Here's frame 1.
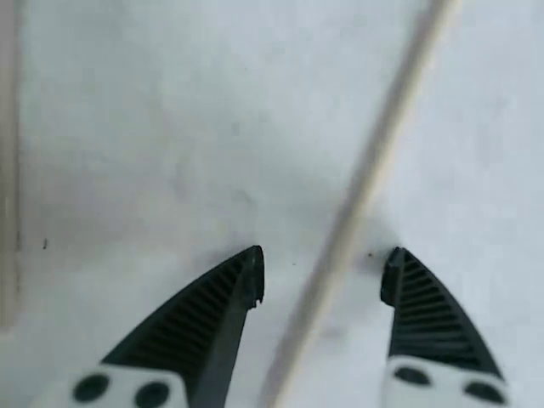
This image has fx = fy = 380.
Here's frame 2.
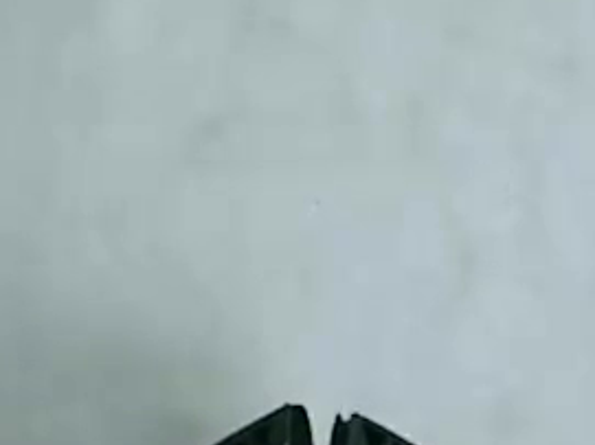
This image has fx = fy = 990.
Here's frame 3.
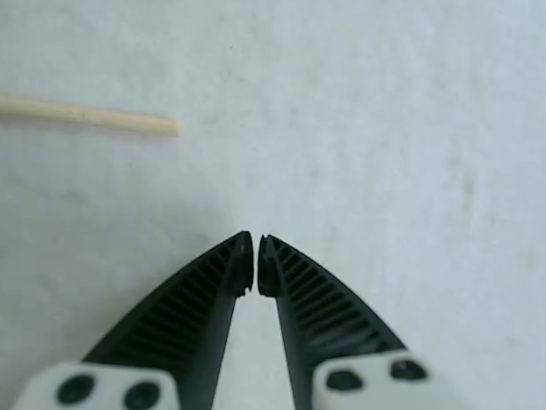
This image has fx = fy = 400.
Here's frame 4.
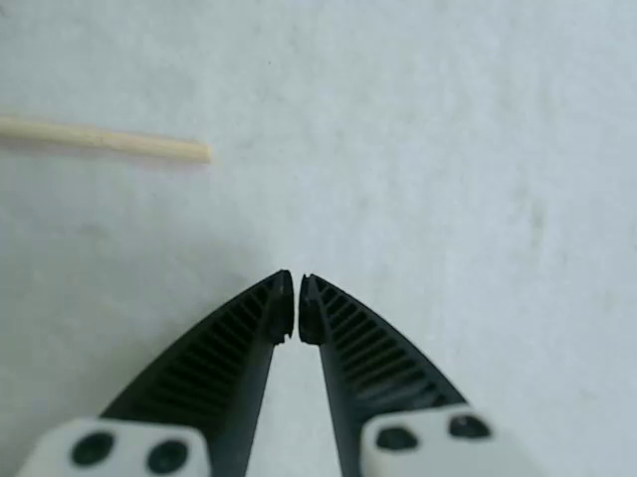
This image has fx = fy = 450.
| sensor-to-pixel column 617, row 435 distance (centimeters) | 26.8 |
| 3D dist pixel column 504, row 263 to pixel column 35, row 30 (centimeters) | 22.2 |
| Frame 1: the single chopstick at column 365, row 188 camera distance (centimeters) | 12.8 |
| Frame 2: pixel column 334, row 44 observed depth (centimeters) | 15.8 |
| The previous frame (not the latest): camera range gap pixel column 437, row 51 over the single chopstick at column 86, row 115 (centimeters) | 5.9 |
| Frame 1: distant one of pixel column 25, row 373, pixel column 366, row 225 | pixel column 25, row 373 |
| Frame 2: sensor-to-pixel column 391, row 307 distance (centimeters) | 16.1 |
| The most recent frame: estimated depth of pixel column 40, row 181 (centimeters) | 15.6 |
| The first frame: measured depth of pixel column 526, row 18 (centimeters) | 10.6 |
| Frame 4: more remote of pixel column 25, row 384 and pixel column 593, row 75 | pixel column 593, row 75 |
